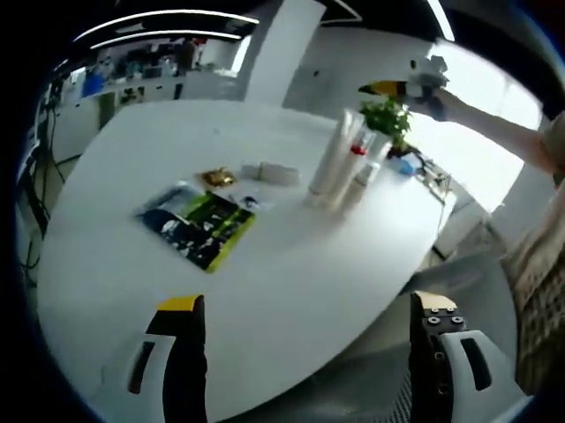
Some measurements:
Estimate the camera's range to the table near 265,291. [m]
0.197
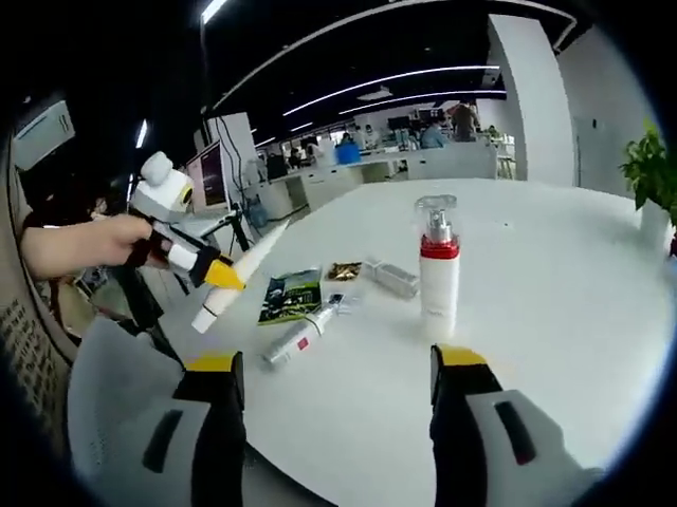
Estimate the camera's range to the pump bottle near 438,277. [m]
0.194
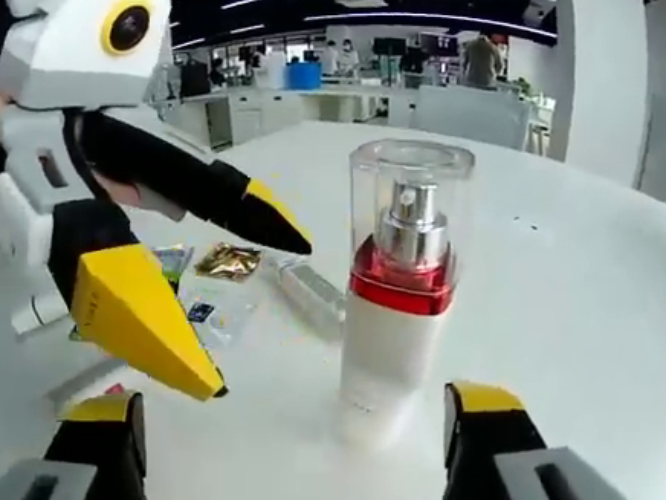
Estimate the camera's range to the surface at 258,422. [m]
0.182
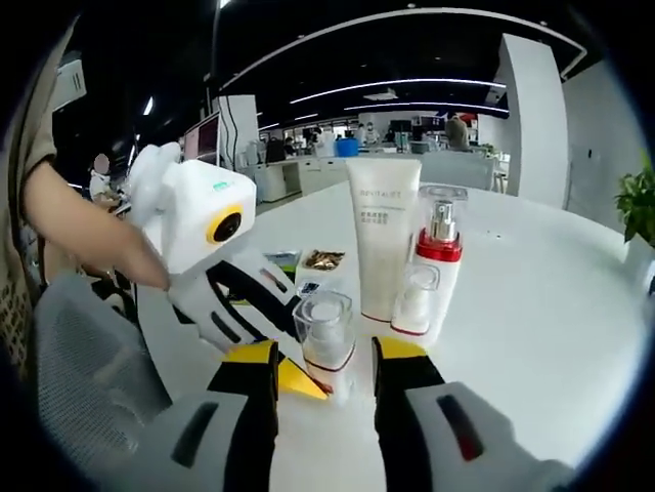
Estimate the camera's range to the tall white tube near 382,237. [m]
0.172
